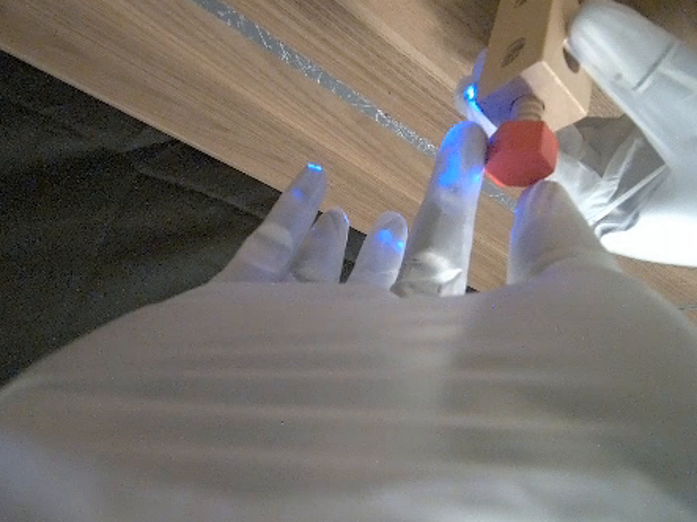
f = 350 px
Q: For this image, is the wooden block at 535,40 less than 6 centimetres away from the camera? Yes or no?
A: no
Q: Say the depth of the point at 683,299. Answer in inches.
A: 22 inches
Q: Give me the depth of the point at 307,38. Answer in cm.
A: 31 centimetres
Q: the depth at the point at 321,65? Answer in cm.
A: 33 centimetres
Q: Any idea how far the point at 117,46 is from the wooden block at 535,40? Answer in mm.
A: 420 millimetres
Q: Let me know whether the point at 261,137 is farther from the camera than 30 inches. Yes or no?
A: no
